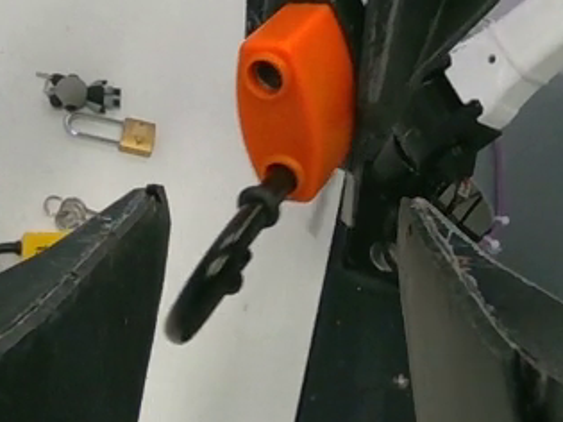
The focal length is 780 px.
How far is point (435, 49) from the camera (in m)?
0.216
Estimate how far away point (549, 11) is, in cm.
55.5
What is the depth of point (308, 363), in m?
0.584
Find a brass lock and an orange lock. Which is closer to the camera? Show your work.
Brass lock: pixel (138, 129), depth ≈ 64.5 cm
Orange lock: pixel (295, 79), depth ≈ 17.0 cm
Depths: 17.0 < 64.5
Closer: orange lock
